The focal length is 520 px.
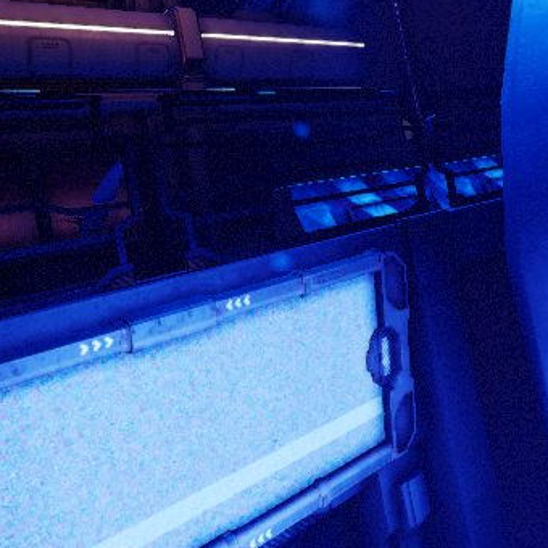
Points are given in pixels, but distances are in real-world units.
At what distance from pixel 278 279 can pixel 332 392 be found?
3.19ft

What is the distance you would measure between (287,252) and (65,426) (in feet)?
5.84

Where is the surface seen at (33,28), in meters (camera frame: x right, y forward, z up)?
(-3.70, 7.54, 3.79)

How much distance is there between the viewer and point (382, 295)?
384 cm

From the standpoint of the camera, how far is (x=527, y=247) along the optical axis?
4.16 metres

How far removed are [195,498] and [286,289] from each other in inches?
51.2

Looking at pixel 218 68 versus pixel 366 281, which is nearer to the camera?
pixel 366 281

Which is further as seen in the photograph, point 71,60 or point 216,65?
point 216,65

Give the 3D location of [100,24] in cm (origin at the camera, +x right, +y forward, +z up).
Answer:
(-288, 811, 415)

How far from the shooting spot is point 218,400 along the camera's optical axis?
3255 millimetres

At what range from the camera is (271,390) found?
11.4 feet

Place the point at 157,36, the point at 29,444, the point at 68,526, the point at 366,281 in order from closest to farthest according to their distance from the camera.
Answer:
the point at 29,444, the point at 68,526, the point at 366,281, the point at 157,36

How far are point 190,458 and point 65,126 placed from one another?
2.12 m

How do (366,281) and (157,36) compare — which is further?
(157,36)

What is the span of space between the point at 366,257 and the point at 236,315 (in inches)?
44.6

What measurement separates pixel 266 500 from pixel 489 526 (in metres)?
2.51

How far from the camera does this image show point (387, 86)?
11.3m

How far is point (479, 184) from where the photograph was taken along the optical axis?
683 centimetres

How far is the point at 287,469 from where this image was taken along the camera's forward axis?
3662 millimetres

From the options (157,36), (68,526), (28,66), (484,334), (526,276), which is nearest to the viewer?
(68,526)

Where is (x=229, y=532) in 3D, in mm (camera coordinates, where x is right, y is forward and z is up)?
(-256, 3429, -1510)

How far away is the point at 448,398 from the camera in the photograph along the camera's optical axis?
186 inches

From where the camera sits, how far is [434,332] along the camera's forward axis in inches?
183
